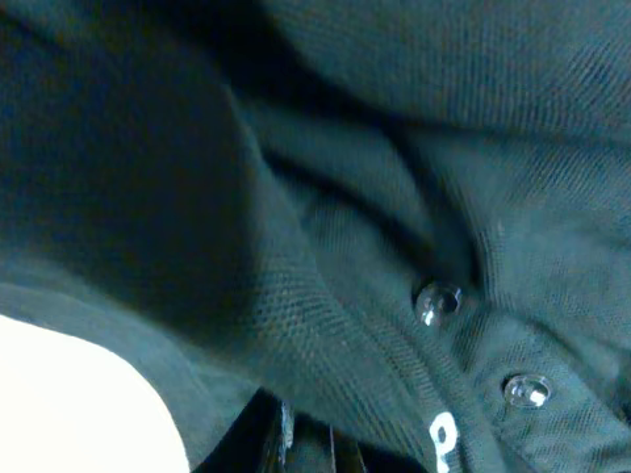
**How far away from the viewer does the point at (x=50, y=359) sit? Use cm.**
10.7

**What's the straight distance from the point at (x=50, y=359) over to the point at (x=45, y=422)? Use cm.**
2.0

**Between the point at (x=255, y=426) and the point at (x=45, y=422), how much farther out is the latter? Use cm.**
4.6

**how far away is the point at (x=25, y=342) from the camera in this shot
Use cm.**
10.5

